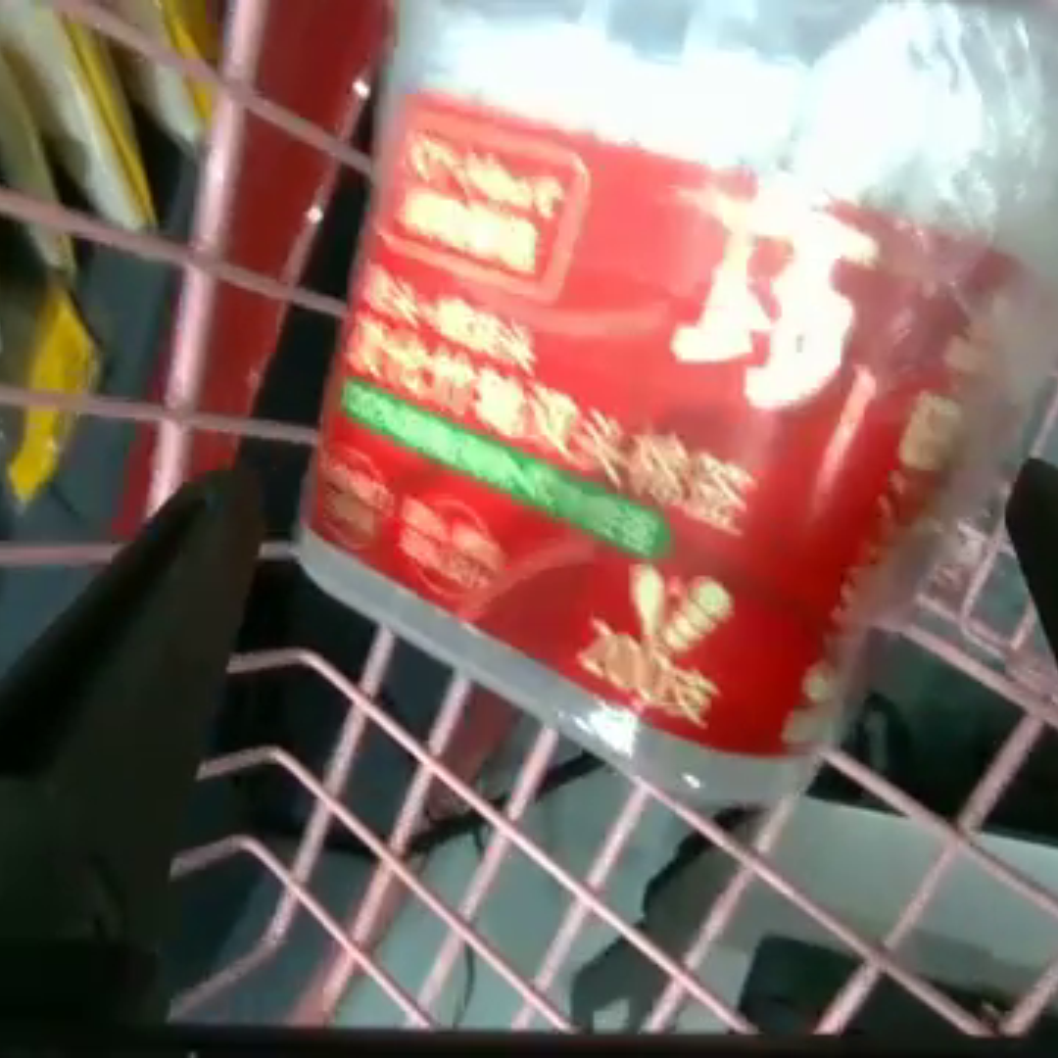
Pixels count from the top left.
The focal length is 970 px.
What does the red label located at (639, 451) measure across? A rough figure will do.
around 0.09 metres

